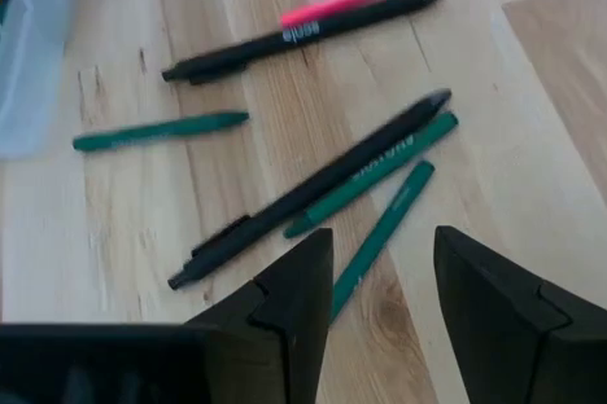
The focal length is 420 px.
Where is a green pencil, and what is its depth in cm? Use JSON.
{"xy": [199, 124], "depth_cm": 19.9}
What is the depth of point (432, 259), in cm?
16.8
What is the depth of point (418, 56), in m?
0.20
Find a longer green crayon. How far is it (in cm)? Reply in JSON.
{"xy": [418, 143], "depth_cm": 17.9}
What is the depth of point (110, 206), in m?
0.20
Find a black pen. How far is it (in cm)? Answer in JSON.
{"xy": [225, 61], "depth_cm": 20.7}
